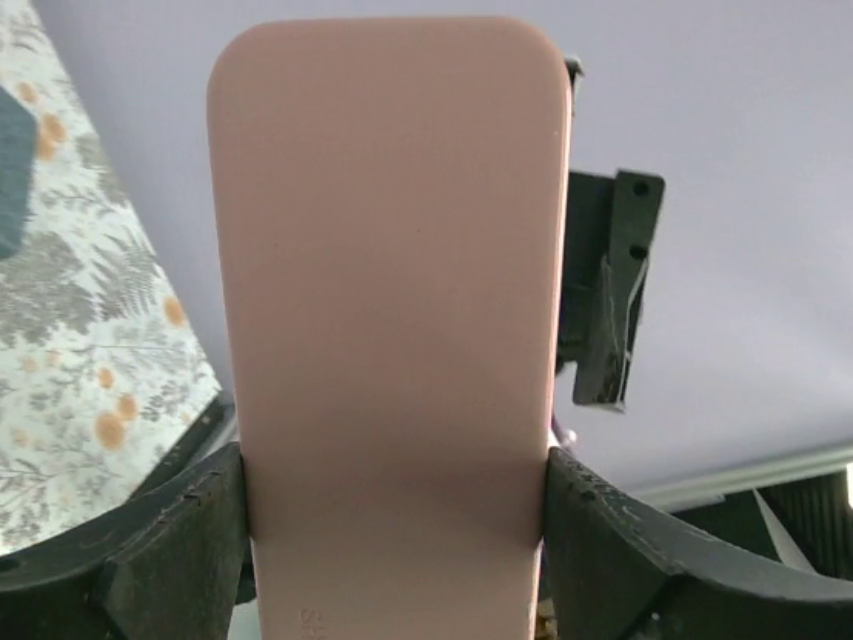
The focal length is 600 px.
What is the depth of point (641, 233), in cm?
24.0
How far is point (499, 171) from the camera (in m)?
0.12
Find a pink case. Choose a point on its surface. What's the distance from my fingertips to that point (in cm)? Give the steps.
Where the fingertips would meet: pixel (391, 452), depth ≈ 14.9 cm
Pink case: pixel (391, 153), depth ≈ 11.9 cm
Ahead = object depth − fingertip depth = 11.9 − 14.9 = -3.0 cm
Right of the fingertips ≈ 0.0 cm
Down from the fingertips ≈ -6.3 cm
Distance = √(ahead² + right² + down²) = √((-3.0)² + 0.0² + (-6.3)²) = 7.0 cm
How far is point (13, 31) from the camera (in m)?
0.62
